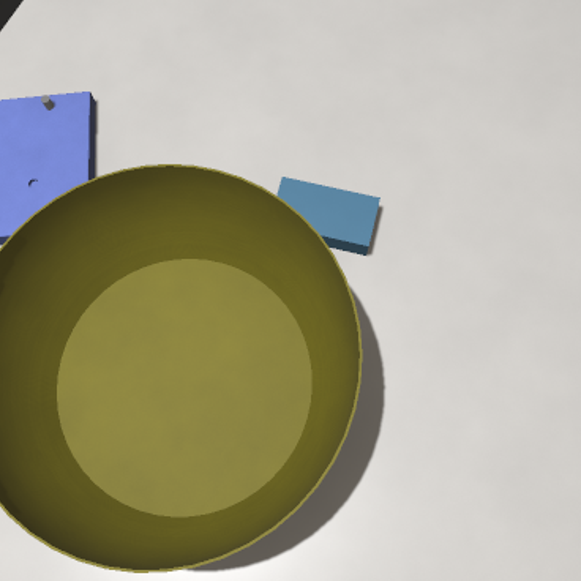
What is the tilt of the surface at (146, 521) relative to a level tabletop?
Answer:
65 degrees
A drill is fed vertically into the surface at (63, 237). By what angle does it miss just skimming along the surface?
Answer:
10 degrees
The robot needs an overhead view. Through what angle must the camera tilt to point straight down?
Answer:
17 degrees
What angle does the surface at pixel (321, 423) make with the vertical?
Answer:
21 degrees
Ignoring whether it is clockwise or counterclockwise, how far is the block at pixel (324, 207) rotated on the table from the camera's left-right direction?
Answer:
15 degrees
